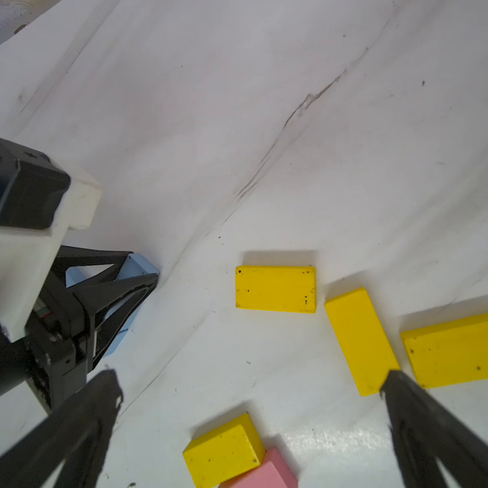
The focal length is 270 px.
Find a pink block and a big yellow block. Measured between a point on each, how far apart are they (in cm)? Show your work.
Pink block: pixel (275, 463), depth ≈ 20.2 cm
Big yellow block: pixel (229, 451), depth ≈ 20.9 cm
Gap across the image ≈ 3.5 cm
Depth gap = 20.9 - 20.2 = 0.7 cm
Total distance = √(gap across the image² + depth gap²) = √(3.5² + 0.7²) = 3.6 cm
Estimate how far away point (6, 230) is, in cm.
12.2
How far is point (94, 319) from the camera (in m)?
0.173
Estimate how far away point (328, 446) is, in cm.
20.2
